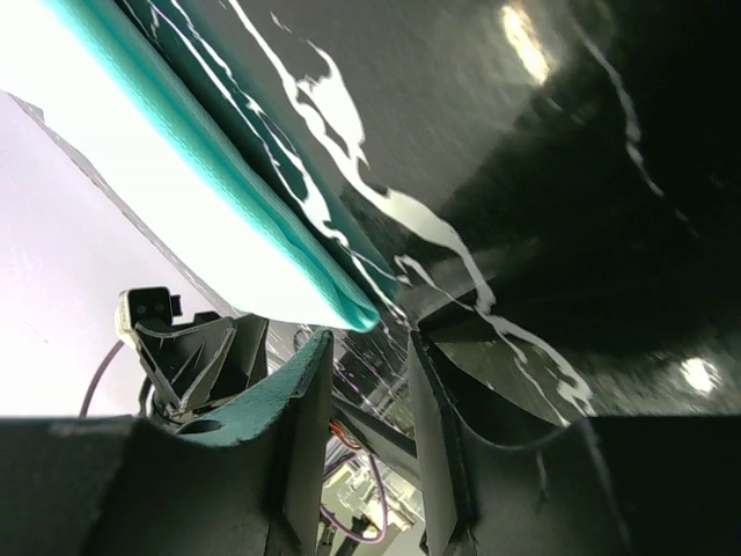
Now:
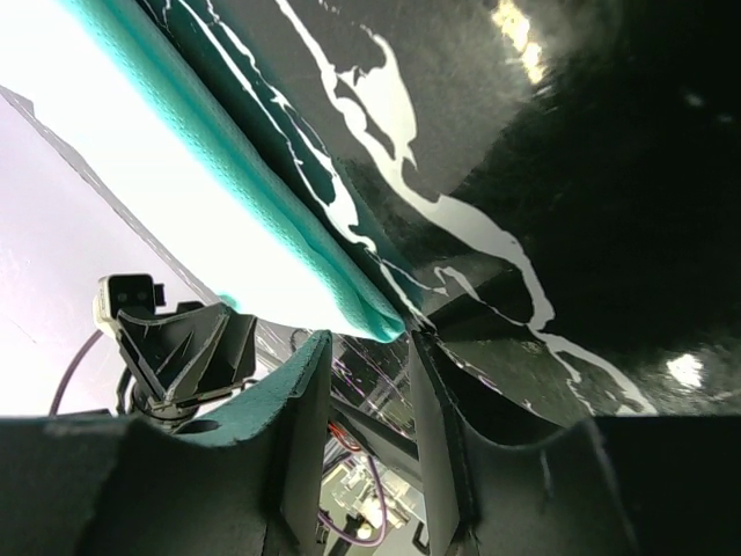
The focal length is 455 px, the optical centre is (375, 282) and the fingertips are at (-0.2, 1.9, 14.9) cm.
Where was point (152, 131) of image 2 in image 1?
[145, 135]
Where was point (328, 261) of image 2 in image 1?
[306, 254]
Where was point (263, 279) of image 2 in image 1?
[253, 275]
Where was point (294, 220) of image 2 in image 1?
[275, 217]
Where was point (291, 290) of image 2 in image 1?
[277, 284]
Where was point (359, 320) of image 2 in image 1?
[338, 311]
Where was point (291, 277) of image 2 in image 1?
[276, 271]
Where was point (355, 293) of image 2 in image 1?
[332, 285]
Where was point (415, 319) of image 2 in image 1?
[387, 308]
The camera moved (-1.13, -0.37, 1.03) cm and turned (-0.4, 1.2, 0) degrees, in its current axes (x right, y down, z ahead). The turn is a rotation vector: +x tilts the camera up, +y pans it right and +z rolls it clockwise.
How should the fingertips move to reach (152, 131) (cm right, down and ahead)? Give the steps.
In image 1: (145, 135)
Lens distortion: small
With the camera's turn undone = (145, 135) rotated by (0.4, -1.2, 0) degrees = (132, 130)
Disparity in x = 132 − 152 = -20 px
Pixels from centre = 132 − 375 = -243 px
Depth = (focal length × move right − pixels from centre × move ahead) / disparity = (455 × (-1.13) − (-243) × 1.03) / (-20) = (-514.15 − (-250.29)) / (-20) = -263.86 / (-20) = 13.2 cm
Right of the camera = (x − centre x) × depth / focal length = (152 − 375) × 13.2 / 455 = -6.5 cm
Down from the camera = (y − centre y) × depth / focal length = (131 − 282) × 13.2 / 455 = -4.4 cm
Offset = (right, down, depth) − fingertips = (-6.5, -4.4, 13.2) − (-0.2, 1.9, 14.9) = (-6.3, -6.3, -1.7) cm
Between the fingers? no
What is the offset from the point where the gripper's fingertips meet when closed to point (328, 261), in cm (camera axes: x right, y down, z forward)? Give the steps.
In image 1: (306, 254)
Lens distortion: small
With the camera's turn undone = (306, 254) rotated by (0.4, -1.2, 0) degrees = (296, 251)
Disparity in x = 296 − 328 = -32 px
Pixels from centre = 296 − 375 = -79 px
Depth = (focal length × move right − pixels from centre × move ahead) / disparity = (455 × (-1.13) − (-79) × 1.03) / (-32) = (-514.15 − (-81.37)) / (-32) = -432.78 / (-32) = 13.5 cm
Right of the camera = (x − centre x) × depth / focal length = (328 − 375) × 13.5 / 455 = -1.4 cm
Down from the camera = (y − centre y) × depth / focal length = (261 − 282) × 13.5 / 455 = -0.6 cm
Offset = (right, down, depth) − fingertips = (-1.4, -0.6, 13.5) − (-0.2, 1.9, 14.9) = (-1.2, -2.5, -1.4) cm
Between the fingers? no
